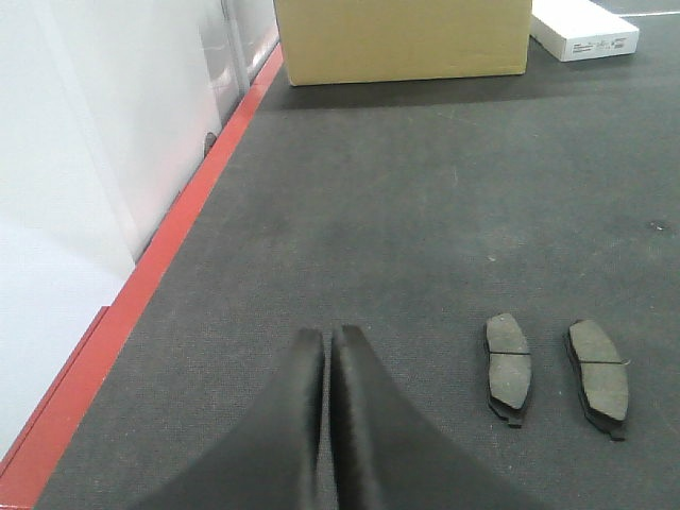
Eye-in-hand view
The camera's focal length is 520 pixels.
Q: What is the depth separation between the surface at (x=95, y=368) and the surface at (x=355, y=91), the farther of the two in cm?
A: roughly 48.9 cm
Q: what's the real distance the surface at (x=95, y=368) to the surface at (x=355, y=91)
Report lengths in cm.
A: roughly 68.3 cm
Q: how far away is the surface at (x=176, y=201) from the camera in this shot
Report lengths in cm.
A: roughly 75.3 cm
